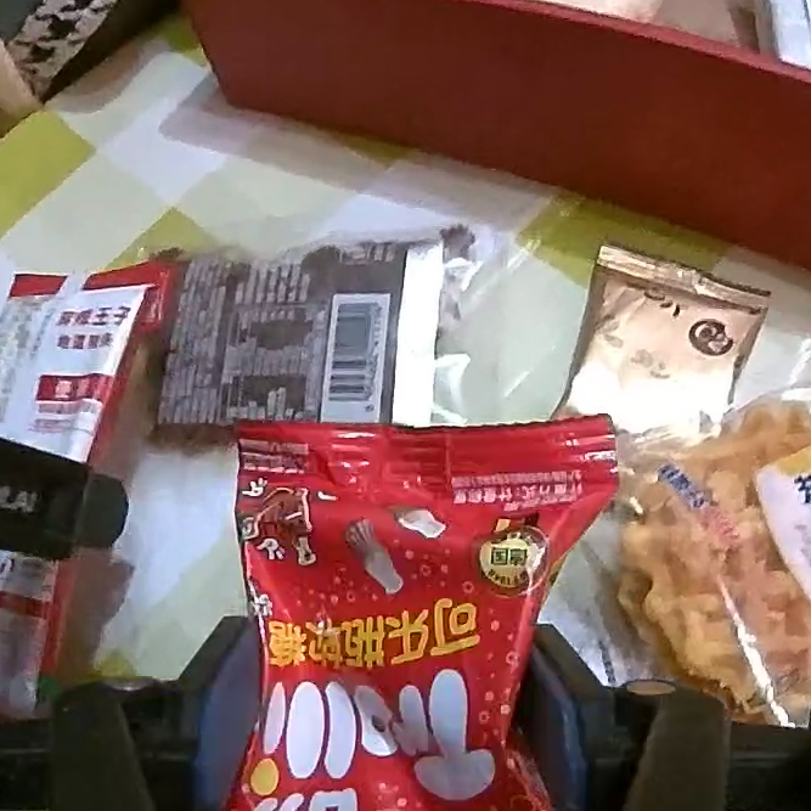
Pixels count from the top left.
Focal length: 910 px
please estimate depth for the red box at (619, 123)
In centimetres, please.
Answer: 24.1 cm
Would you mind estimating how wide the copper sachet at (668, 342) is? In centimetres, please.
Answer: 4.6 cm
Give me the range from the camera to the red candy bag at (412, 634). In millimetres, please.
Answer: 137 mm
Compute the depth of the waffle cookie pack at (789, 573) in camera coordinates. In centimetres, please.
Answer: 17.5 cm
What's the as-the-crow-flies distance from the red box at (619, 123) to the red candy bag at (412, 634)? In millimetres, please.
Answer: 169 mm
